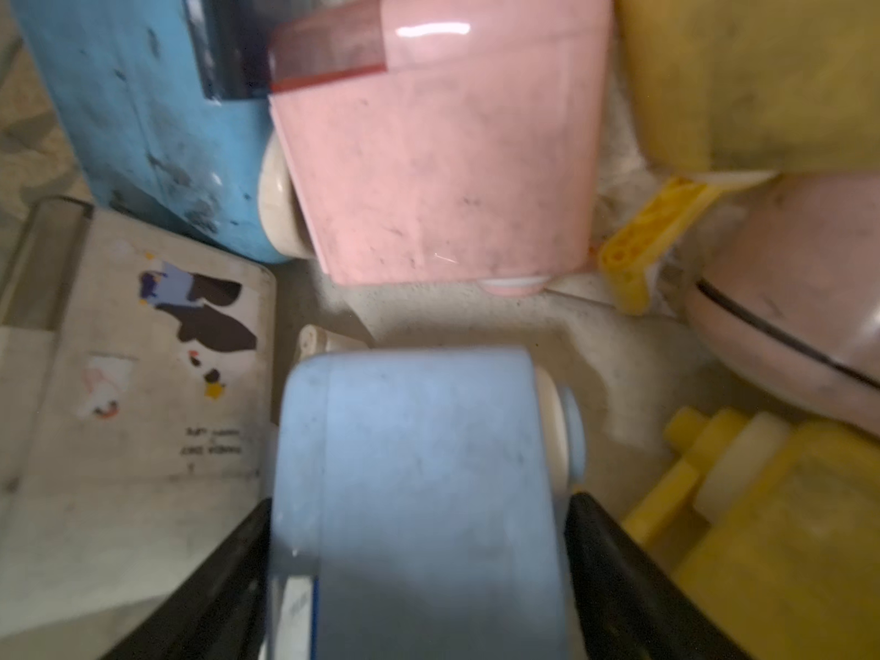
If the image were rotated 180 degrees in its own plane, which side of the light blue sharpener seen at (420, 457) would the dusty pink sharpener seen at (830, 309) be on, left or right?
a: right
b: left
b
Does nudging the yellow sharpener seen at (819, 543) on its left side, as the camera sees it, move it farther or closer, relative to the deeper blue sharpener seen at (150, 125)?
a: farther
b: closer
a
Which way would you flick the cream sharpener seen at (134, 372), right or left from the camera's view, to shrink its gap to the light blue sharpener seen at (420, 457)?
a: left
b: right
b
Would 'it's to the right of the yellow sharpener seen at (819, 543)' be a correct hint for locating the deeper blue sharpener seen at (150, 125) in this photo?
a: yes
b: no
b
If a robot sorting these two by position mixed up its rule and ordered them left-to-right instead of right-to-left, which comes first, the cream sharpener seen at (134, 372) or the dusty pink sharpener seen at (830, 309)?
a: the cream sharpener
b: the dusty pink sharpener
a
